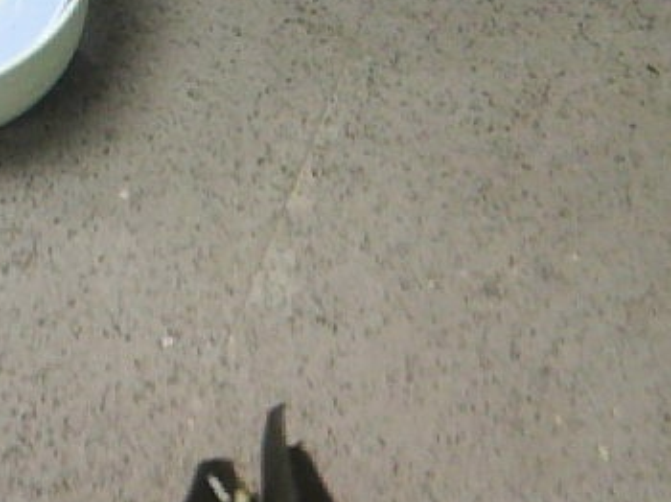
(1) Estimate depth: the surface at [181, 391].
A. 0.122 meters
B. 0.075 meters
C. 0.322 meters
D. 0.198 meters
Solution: C
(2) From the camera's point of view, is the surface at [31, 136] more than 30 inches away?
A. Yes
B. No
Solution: B
